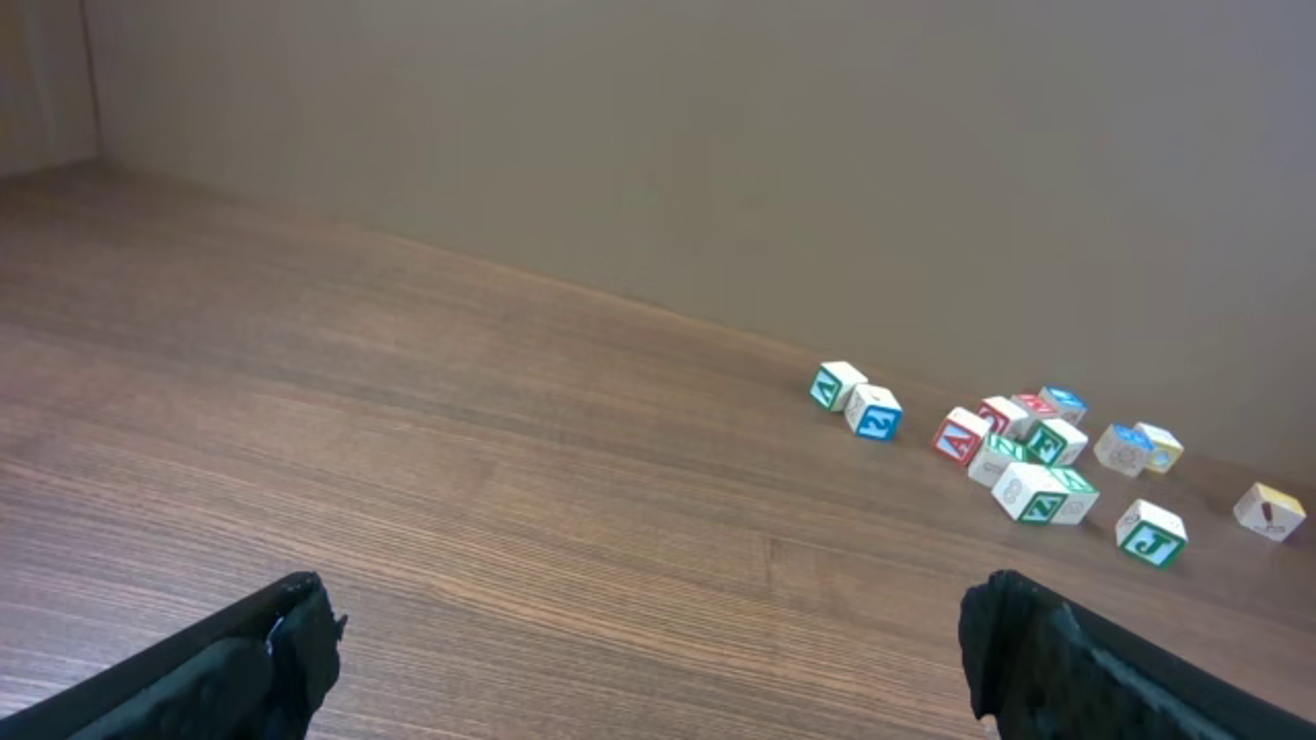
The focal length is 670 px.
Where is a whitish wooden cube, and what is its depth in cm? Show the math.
Pixel: (1148, 531)
Endpoints: (1139, 558), (1163, 510)
Size in the image = √((1163 - 1139)² + (558 - 510)²) = 54 px
Actual size ≈ 3.7 cm
Distance from the camera = focal length · actual size / size in the image = 670 · 3.7 / 54 = 45.9 cm
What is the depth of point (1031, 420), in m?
0.570
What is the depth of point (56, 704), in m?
0.060
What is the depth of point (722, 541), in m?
0.376
